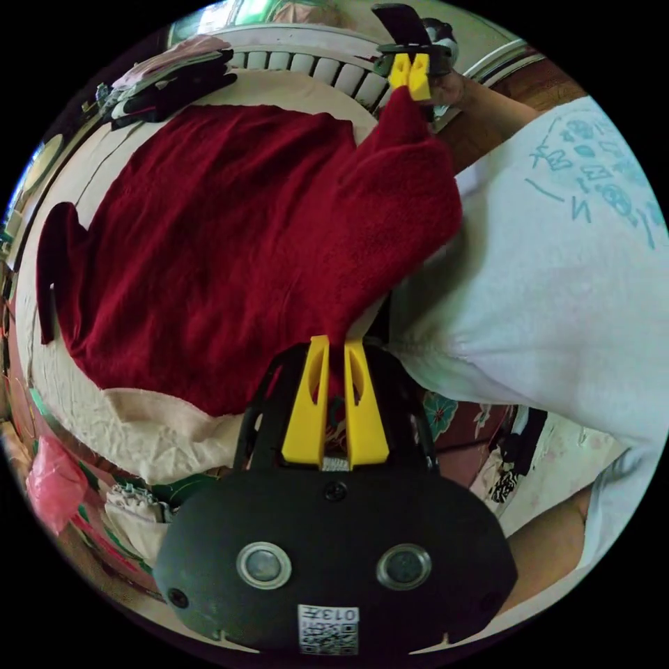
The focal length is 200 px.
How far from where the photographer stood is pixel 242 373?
24.6 centimetres

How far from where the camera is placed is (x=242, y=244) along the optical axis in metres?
0.243

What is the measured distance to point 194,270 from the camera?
21.8 centimetres

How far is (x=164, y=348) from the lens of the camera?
0.657 ft

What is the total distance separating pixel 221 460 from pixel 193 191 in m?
0.413

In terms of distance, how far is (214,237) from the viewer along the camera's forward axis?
0.228m

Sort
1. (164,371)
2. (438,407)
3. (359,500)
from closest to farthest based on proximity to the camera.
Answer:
(359,500), (164,371), (438,407)

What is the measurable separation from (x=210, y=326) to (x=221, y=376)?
6.9 cm

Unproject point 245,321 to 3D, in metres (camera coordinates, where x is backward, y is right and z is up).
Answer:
(-0.241, -0.122, 0.022)

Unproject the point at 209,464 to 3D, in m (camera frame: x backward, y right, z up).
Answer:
(-0.229, -0.202, -0.198)

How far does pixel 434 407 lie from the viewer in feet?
1.493

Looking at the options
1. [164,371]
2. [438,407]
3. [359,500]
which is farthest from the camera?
[438,407]

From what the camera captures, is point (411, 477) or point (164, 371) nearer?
point (411, 477)

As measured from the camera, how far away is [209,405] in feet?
0.731

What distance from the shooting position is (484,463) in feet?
1.927

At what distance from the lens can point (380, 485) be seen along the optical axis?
0.047 m

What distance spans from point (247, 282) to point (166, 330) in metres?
0.131

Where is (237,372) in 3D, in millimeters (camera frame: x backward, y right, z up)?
(-243, -136, -46)

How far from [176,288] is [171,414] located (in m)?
0.179

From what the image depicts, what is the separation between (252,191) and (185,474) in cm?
46.7

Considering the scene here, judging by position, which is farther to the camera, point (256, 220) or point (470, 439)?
point (470, 439)

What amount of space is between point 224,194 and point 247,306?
18.3 centimetres

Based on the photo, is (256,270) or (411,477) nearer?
(411,477)
